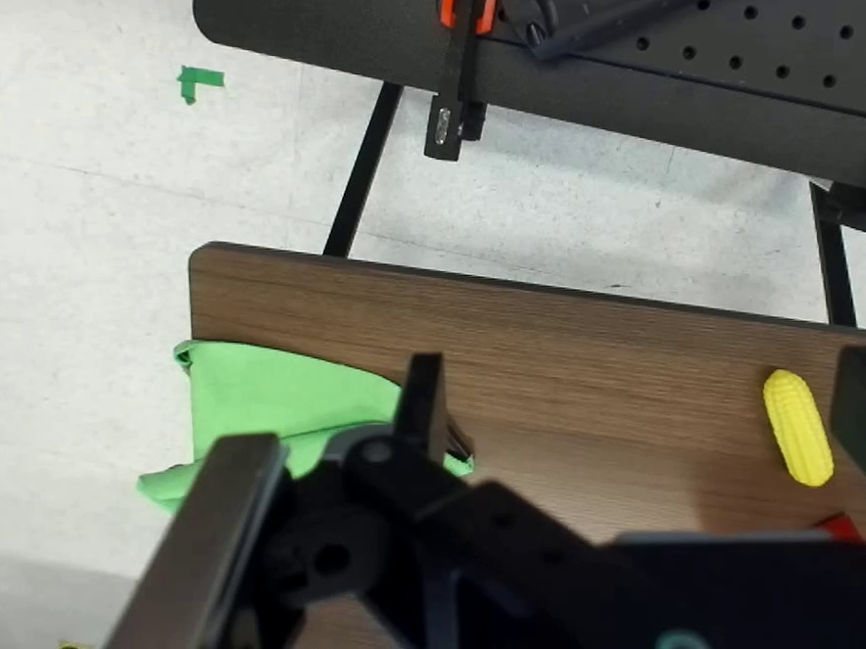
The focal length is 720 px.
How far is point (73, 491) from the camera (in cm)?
163.8
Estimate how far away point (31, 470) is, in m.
1.62
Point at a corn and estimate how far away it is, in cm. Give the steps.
Location: (796, 427)
Edges: (776, 369), (819, 486)
Apparent size = sqrt((819 - 776)**2 + (486 - 369)**2) = 125 px
Actual size ~ 9.1 cm
Distance = focal length * actual size / apparent size = 720 * 9.1 / 125 = 52.4 cm
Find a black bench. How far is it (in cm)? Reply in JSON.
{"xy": [737, 101], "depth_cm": 43.7}
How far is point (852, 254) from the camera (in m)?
1.24
